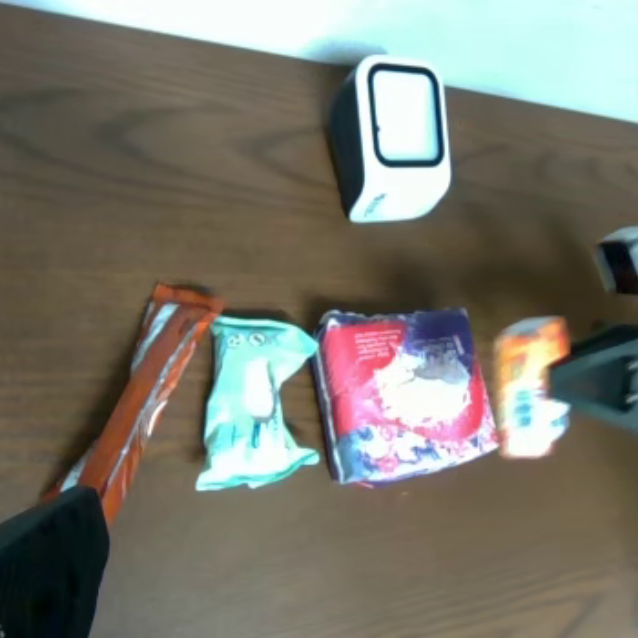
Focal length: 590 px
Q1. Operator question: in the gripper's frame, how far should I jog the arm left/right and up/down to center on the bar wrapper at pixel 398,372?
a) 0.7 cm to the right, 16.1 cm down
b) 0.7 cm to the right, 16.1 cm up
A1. a)

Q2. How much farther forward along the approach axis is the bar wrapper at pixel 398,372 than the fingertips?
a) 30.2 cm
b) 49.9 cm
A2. a)

